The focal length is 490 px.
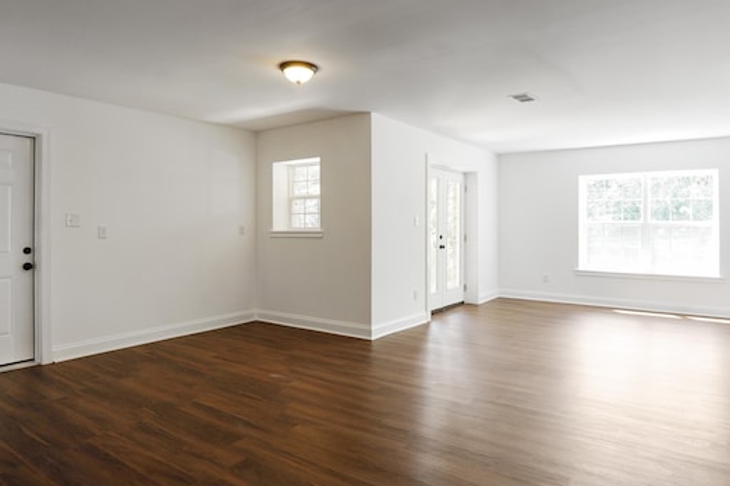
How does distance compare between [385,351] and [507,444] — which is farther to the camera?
[385,351]

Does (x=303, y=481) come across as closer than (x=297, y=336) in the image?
Yes

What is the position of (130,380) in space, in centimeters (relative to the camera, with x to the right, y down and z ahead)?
(-187, 109, 389)

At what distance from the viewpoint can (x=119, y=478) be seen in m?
2.37

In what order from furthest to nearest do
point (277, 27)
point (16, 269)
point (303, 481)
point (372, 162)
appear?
point (372, 162)
point (16, 269)
point (277, 27)
point (303, 481)

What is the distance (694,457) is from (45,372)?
15.4 feet

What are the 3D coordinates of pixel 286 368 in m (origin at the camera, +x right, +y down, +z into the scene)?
(-0.67, 1.07, 4.20)

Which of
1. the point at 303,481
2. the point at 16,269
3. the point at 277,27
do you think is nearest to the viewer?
the point at 303,481

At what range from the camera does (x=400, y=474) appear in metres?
2.40

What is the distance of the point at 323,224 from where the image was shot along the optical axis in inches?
222

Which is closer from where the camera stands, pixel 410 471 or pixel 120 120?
pixel 410 471

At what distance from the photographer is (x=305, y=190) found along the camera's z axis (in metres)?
6.20

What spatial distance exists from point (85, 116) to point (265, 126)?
1.97m

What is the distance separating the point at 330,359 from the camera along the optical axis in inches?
176

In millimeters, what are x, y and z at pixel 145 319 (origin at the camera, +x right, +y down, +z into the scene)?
(-2333, 813, 5197)

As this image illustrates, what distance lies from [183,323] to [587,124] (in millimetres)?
5290

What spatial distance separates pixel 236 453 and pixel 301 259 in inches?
133

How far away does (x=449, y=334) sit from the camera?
5494 millimetres

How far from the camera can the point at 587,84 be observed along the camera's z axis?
13.7 feet

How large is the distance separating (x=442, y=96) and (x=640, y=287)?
15.3 feet

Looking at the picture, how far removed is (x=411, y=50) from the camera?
11.1ft

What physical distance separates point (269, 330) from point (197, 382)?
1.91 m

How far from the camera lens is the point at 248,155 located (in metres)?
6.29
